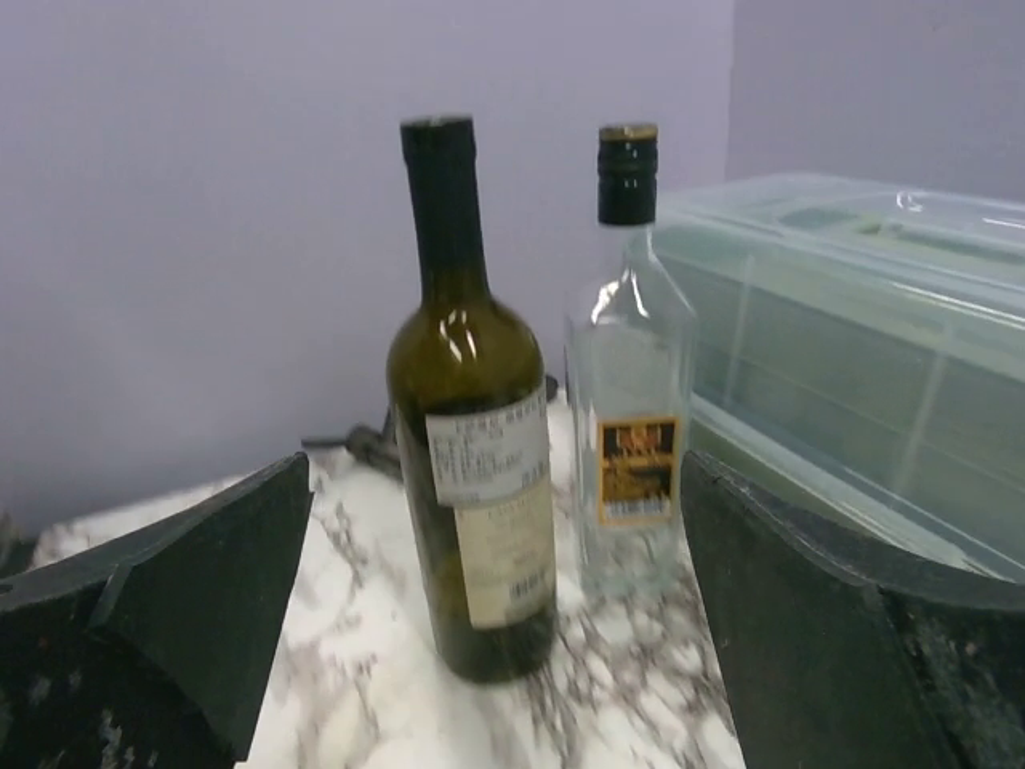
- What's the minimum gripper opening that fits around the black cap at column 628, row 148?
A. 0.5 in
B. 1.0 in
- B
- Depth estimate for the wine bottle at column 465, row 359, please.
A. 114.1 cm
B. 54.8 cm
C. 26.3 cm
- C
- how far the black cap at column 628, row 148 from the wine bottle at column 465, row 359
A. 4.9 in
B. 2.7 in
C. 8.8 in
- A
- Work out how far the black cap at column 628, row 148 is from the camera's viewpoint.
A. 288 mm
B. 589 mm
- A
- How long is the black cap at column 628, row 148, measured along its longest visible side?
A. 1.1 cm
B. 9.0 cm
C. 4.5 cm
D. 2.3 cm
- C
